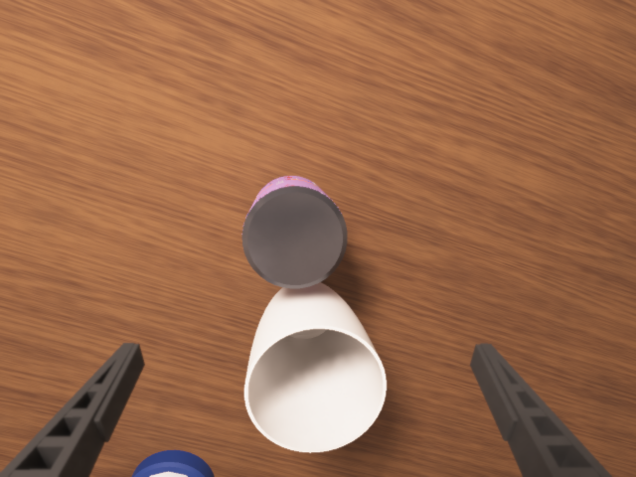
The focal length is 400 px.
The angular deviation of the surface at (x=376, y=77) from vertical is 90°.
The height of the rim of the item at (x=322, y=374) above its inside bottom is 14cm.
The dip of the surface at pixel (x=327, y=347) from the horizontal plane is 79°.
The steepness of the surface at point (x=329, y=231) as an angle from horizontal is 0°.
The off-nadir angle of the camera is 14°.
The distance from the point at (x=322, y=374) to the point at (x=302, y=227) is 16cm.
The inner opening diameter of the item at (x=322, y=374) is 9cm.
